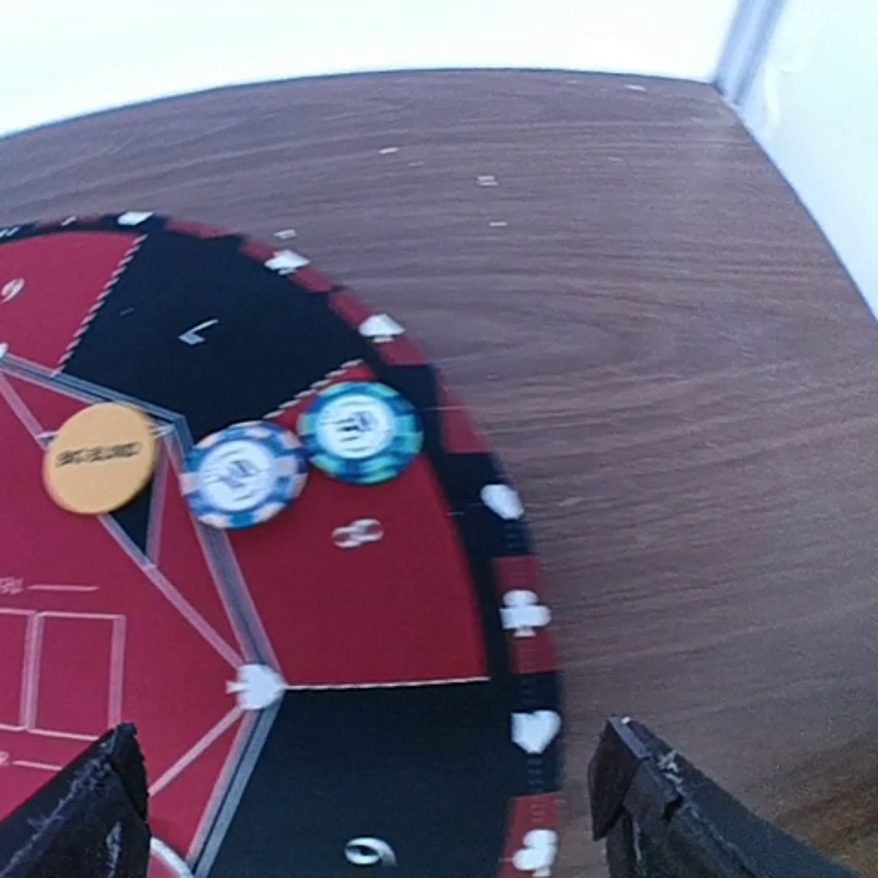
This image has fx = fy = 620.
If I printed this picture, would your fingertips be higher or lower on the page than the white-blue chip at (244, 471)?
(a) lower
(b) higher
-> (a)
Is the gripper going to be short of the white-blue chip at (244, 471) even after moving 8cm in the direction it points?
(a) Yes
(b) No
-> (a)
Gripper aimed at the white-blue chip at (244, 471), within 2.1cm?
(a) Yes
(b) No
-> (b)
